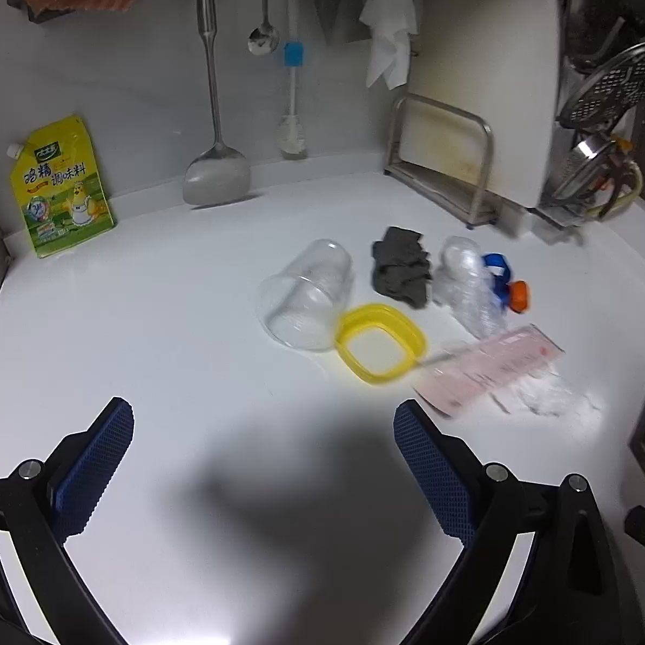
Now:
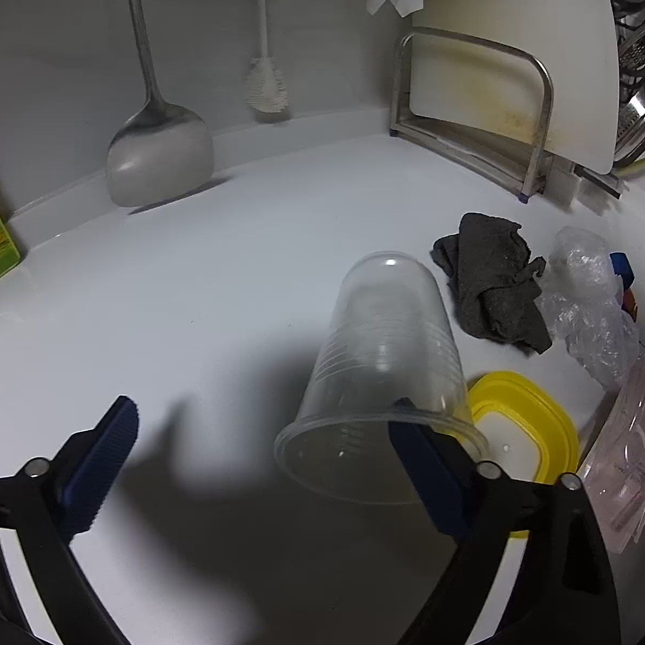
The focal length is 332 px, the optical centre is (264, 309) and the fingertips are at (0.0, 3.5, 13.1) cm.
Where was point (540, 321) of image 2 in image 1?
[422, 288]
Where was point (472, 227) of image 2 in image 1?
[390, 234]
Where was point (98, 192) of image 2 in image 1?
[174, 191]
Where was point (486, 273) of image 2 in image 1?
[387, 257]
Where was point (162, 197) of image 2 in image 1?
[215, 202]
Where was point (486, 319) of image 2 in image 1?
[385, 283]
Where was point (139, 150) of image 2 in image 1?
[204, 171]
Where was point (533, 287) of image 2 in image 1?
[422, 269]
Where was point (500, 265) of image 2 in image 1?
[398, 254]
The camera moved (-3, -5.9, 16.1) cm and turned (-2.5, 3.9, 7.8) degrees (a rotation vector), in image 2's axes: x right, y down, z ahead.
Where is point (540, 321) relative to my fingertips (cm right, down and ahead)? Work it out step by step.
Same point in image 1: (422, 288)
Lens distortion: too large to triangulate
Depth ≈ 14.3 cm
Right of the camera ≈ 16.1 cm
Down from the camera ≈ 0.7 cm
Offset = (right, down, depth) − fingertips = (16.1, 0.7, 14.3) − (0.0, 3.5, 13.1) = (16.1, -2.8, 1.2) cm
Between the fingers? no
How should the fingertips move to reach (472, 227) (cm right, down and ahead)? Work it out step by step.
Same point in image 1: (390, 234)
Lens distortion: too large to triangulate
Depth ≈ 16.8 cm
Right of the camera ≈ 12.7 cm
Down from the camera ≈ -5.0 cm
Offset = (right, down, depth) − fingertips = (12.7, -5.0, 16.8) − (0.0, 3.5, 13.1) = (12.7, -8.5, 3.7) cm
Between the fingers? no
